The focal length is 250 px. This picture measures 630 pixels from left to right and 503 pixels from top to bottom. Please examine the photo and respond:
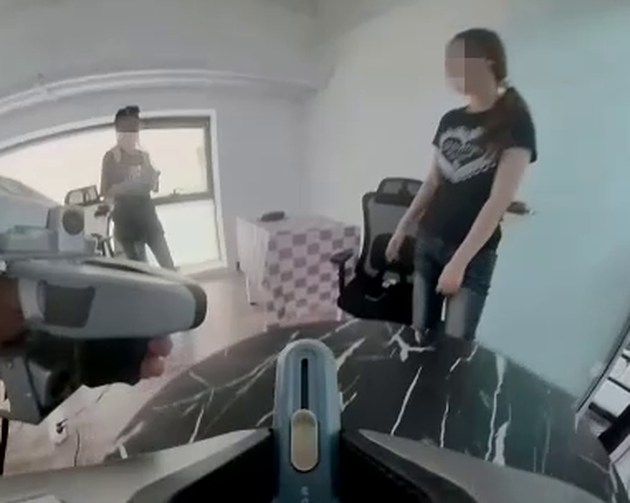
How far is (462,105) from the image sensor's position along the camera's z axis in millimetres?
1498

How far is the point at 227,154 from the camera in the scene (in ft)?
9.196

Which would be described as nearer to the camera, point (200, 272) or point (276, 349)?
point (276, 349)

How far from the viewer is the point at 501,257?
139.6cm

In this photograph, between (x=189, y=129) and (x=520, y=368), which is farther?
(x=189, y=129)

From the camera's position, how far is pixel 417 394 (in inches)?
13.38

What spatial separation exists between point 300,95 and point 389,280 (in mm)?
2468

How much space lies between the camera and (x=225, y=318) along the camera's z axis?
75.67 inches

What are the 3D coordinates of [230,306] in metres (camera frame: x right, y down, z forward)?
(-0.756, 0.475, 2.119)

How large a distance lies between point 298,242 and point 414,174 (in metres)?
1.118

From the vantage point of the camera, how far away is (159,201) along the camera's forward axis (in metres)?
2.637

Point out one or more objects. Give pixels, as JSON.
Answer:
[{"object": "knife", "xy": [298, 388]}, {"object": "person", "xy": [472, 171]}]

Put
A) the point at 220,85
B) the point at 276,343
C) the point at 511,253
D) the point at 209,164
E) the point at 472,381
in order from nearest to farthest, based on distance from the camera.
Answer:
the point at 472,381 < the point at 276,343 < the point at 511,253 < the point at 220,85 < the point at 209,164

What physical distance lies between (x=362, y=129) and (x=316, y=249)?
54.87 inches

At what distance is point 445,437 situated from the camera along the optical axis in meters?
0.256

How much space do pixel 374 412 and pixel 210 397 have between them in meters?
0.269

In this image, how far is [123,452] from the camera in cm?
22.9

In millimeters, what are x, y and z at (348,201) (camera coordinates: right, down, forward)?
(334, -518, 2580)
